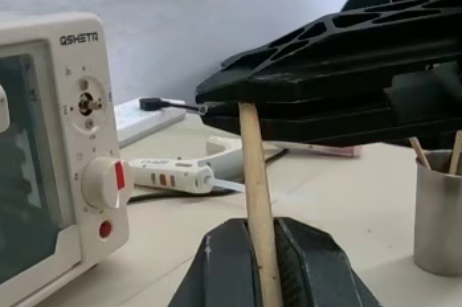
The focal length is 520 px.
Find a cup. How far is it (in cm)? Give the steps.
Pixel: (442, 196)
Opposite edges: (442, 275), (450, 151)
Size in the image = sqrt((450 - 442)^2 + (275 - 151)^2) = 124 px
True size ≈ 9.5 cm
Distance = focal length * true size / size in the image = 520 * 9.5 / 124 = 39.8 cm
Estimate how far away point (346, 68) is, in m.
0.118
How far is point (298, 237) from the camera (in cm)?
8.5
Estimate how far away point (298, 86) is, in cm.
11.7
